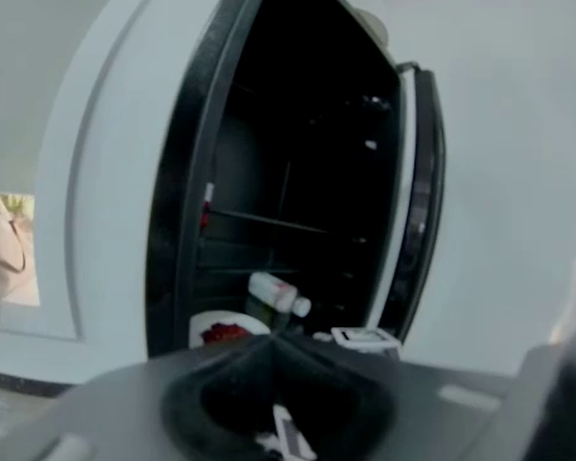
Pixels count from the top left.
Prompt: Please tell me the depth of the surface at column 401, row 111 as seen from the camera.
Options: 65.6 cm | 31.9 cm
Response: 31.9 cm

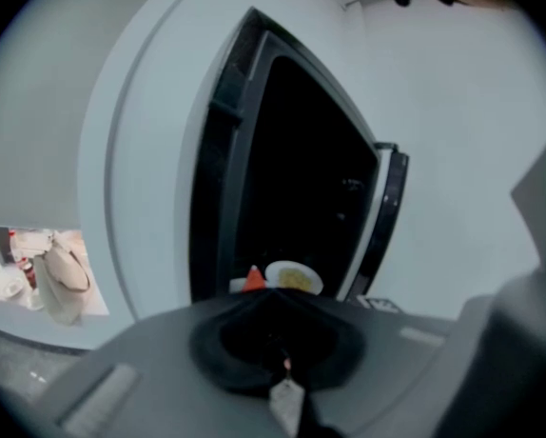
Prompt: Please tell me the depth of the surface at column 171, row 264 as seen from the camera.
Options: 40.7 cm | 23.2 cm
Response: 40.7 cm

